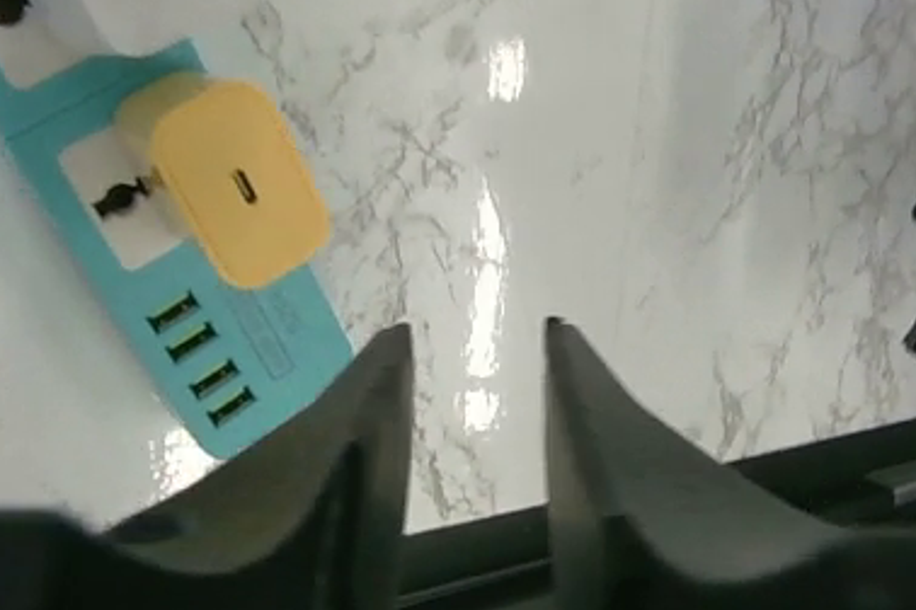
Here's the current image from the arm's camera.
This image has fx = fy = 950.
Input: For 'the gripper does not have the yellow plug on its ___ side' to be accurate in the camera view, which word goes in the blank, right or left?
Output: Right
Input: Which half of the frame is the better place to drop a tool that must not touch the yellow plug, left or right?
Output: Right
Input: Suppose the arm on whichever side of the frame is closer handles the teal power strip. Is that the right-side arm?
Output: No
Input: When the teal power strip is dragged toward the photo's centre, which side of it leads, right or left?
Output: Right
